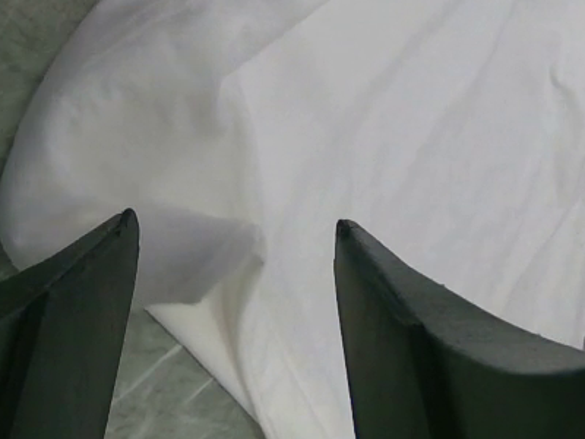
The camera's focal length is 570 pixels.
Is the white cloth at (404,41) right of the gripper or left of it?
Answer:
From what I can see, right.
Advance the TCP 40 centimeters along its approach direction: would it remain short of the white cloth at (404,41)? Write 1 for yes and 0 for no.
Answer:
0
